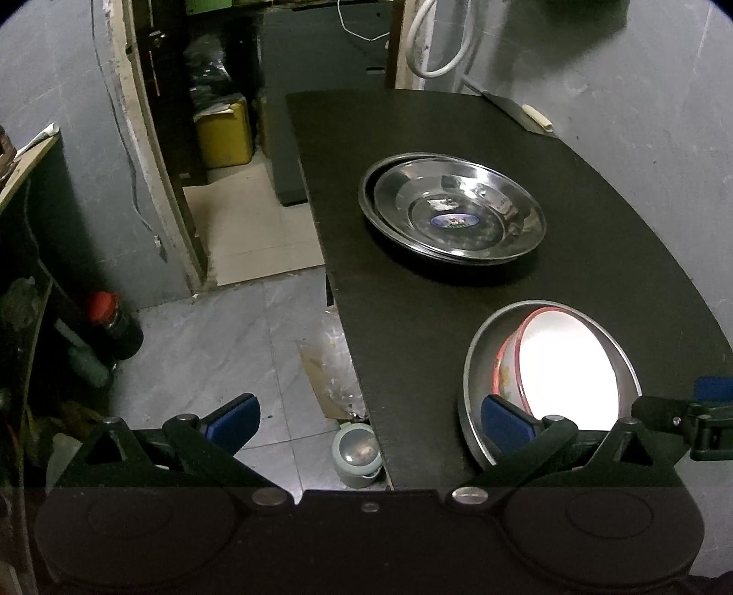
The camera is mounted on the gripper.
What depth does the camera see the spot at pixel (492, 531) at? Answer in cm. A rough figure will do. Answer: Approximately 5 cm.
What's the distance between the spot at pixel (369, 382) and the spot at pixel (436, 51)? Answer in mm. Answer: That's roughly 892 mm.
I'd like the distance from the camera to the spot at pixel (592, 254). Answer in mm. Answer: The spot at pixel (592, 254) sits about 324 mm away.
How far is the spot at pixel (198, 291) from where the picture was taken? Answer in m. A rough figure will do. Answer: Close to 1.16 m.
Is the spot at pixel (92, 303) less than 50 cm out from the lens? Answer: No.
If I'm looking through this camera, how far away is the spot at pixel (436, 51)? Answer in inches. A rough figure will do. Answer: Somewhere near 28 in.
